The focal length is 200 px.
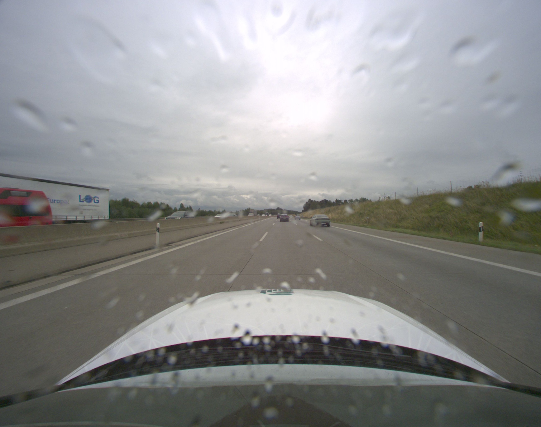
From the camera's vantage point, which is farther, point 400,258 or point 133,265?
point 400,258

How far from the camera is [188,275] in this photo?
5094 mm

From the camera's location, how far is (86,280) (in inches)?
189

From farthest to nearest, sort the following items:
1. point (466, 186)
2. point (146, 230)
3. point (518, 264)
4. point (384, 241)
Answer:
point (466, 186) > point (146, 230) > point (384, 241) > point (518, 264)

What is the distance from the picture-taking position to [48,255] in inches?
264

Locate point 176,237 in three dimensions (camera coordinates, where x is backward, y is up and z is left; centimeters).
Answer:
(-1299, -161, 625)

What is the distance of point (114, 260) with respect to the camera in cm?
695

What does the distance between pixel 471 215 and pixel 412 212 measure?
751 centimetres

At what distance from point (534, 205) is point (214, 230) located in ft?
73.6

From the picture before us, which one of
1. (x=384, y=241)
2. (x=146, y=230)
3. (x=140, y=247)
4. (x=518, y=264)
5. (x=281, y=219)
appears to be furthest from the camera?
(x=281, y=219)

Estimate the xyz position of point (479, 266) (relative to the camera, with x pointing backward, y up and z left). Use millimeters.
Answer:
(-5606, -1483, -5688)

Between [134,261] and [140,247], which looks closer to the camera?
[134,261]

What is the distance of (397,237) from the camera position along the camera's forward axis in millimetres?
12233

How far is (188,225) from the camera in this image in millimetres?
18291

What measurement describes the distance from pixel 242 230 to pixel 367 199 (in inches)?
1260

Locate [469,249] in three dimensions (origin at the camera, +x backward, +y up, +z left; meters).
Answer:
(-8.22, -1.48, -7.94)

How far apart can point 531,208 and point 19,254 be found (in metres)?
24.0

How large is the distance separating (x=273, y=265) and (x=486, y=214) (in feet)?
57.0

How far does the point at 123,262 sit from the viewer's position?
6.62m

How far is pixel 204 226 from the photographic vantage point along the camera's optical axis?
21.1m

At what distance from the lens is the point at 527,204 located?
1227 centimetres

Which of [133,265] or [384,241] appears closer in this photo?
[133,265]

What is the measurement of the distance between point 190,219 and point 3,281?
14.4 meters
